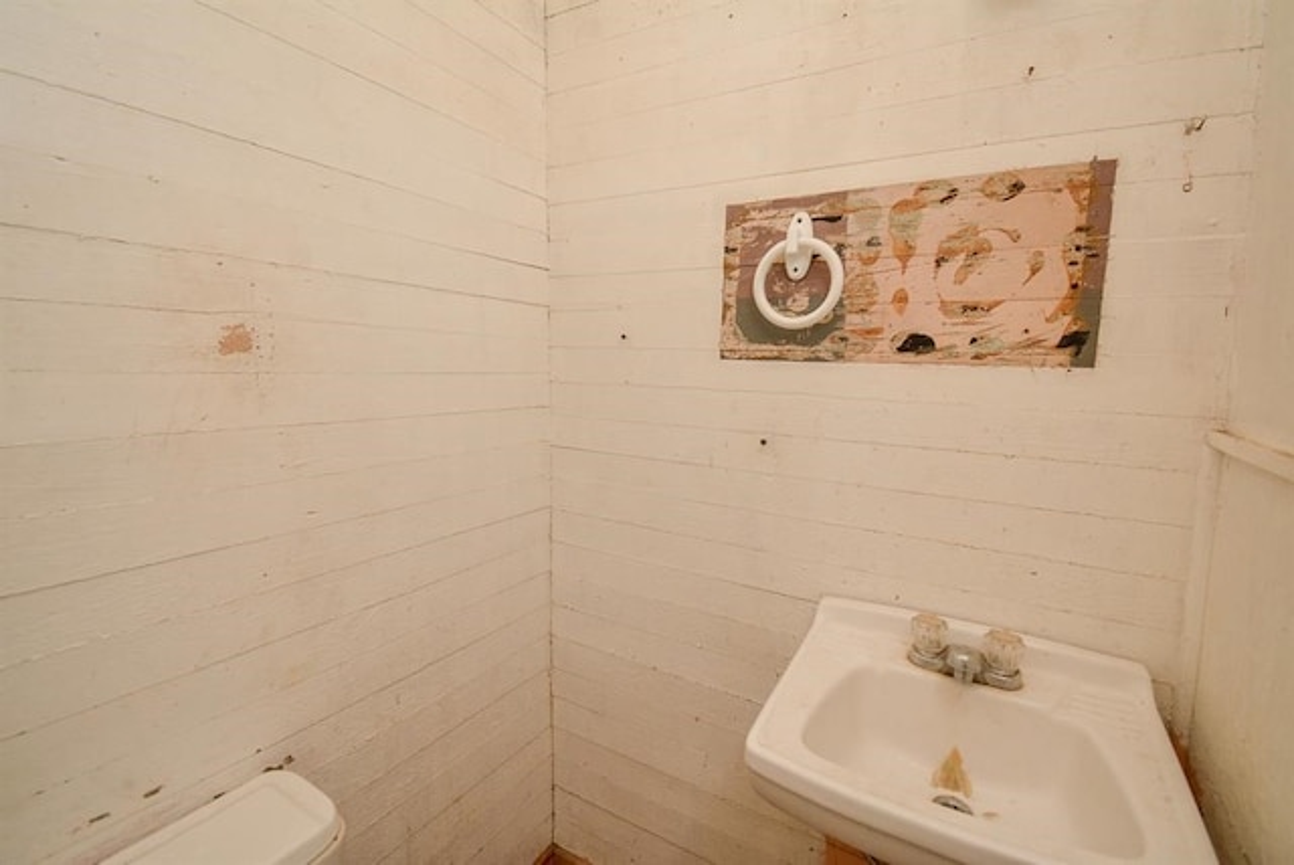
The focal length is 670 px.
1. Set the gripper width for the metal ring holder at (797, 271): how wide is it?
approx. 13.4 cm
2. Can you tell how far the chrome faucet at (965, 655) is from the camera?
approx. 93.5 cm
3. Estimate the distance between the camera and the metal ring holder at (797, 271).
approx. 106.3 cm
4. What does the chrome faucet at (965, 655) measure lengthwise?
approx. 16.5 cm
